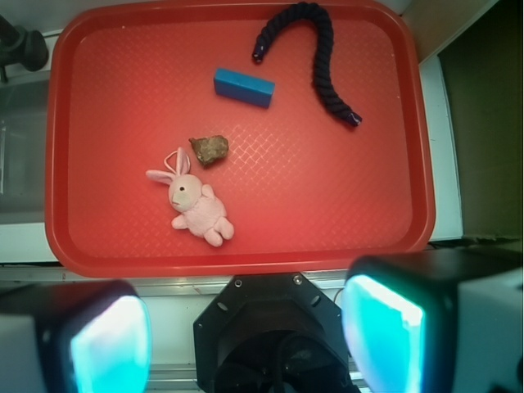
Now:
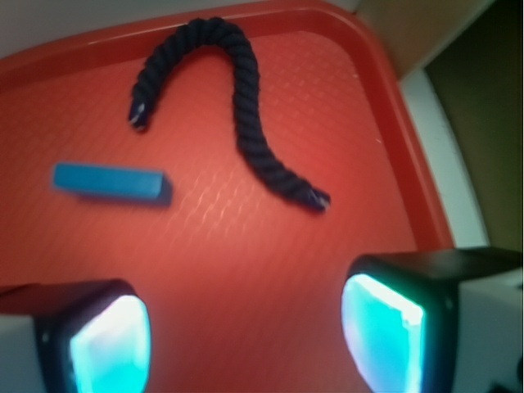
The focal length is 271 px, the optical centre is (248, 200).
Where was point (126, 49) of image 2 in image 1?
[256, 12]
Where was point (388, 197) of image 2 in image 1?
[397, 131]
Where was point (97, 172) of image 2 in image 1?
[239, 76]
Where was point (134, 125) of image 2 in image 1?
[255, 58]
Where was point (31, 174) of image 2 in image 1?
[190, 75]
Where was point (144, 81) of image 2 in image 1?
[266, 33]
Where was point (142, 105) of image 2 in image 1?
[261, 47]
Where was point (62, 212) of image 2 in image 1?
[206, 99]
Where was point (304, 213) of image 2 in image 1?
[344, 129]
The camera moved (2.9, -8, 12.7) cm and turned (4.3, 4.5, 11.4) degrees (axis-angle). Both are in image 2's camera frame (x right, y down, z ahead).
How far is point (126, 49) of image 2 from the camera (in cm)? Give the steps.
Same point in image 1: (256, 12)
Lens distortion: too large to triangulate
Depth by eye ~ 17.5 cm
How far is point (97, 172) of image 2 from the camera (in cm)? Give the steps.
Same point in image 1: (239, 76)
Lens distortion: small
Without the rotation = (239, 76) rotated by (-4.3, -4.5, -11.4) degrees = (196, 105)
Shift in x = 196 - 97 = 99 px
Pixels from centre = 196 - 248 = -52 px
Depth = (focal length * move right - pixels from centre * move ahead) / shift = (271 * 2.9 - (-52) * 12.7) / 99 = (785.9 - (-660.4)) / 99 = 1446.3 / 99 = 14.6 cm
